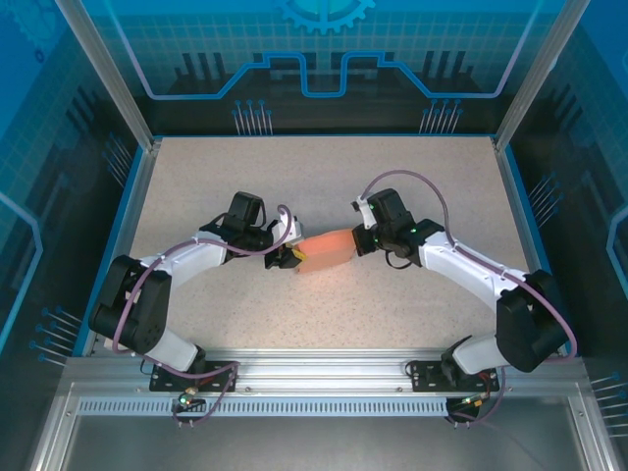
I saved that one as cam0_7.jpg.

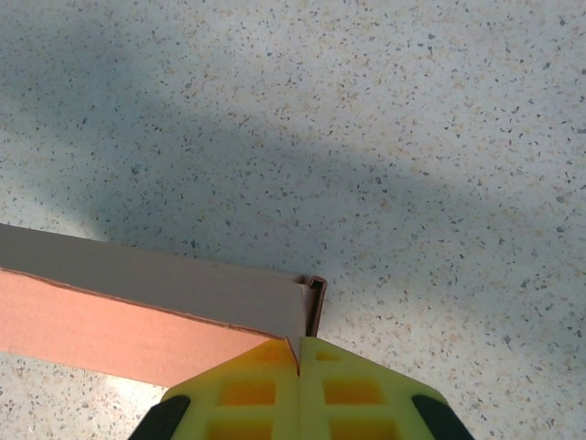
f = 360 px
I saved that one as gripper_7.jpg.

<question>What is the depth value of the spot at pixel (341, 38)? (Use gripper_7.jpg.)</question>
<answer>247 mm</answer>
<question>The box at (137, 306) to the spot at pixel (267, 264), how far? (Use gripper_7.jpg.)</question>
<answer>125 mm</answer>
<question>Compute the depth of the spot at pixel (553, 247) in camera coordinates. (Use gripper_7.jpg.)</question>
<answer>195 mm</answer>
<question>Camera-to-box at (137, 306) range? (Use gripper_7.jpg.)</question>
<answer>98 mm</answer>
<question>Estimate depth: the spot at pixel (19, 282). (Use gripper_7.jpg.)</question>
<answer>103 mm</answer>
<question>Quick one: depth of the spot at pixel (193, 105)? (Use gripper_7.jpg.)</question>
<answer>256 mm</answer>
